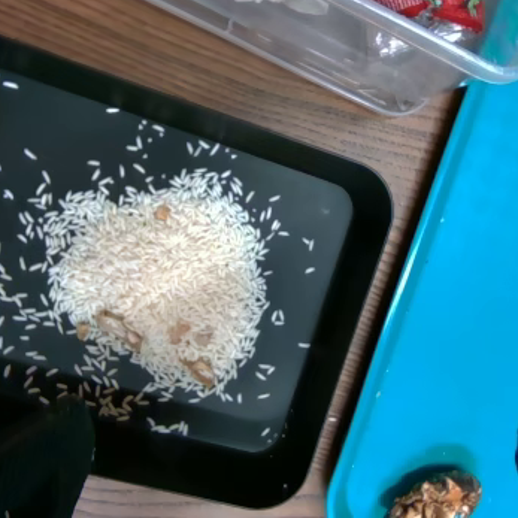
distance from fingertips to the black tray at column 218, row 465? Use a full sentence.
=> The straight-line distance between the gripper tips and the black tray at column 218, row 465 is 20.5 cm.
